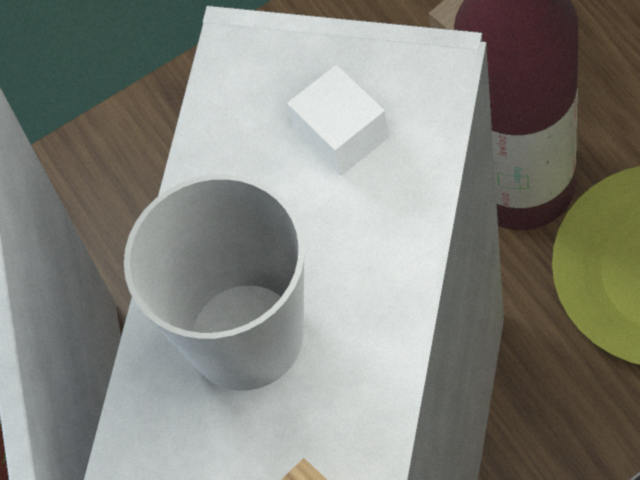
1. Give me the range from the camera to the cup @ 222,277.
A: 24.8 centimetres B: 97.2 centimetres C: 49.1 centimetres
B: 97.2 centimetres
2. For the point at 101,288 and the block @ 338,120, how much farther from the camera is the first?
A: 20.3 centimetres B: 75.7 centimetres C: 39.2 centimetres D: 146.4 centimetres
C: 39.2 centimetres
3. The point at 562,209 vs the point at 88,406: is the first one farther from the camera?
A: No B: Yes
B: Yes
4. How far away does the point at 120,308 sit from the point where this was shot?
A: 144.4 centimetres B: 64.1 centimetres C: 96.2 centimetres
A: 144.4 centimetres
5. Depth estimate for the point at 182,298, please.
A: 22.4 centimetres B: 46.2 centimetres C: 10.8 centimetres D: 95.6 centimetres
D: 95.6 centimetres
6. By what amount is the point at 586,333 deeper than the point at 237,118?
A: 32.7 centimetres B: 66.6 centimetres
A: 32.7 centimetres
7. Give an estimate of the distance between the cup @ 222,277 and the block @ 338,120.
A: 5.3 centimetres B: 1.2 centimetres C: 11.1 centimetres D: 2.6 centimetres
C: 11.1 centimetres
